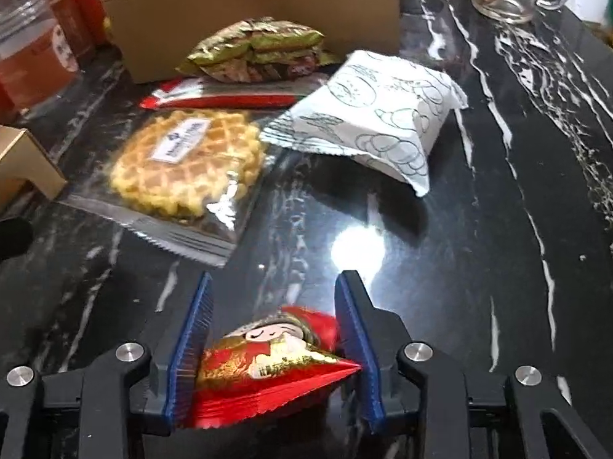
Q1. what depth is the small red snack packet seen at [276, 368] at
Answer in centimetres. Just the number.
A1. 8.0

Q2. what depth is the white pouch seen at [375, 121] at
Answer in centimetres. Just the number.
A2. 17.6

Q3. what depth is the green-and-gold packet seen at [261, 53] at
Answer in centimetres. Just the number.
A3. 22.3

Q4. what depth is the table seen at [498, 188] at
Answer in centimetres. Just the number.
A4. 17.8

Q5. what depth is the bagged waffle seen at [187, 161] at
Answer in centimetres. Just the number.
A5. 19.0

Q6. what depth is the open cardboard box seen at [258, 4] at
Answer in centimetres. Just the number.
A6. 25.1

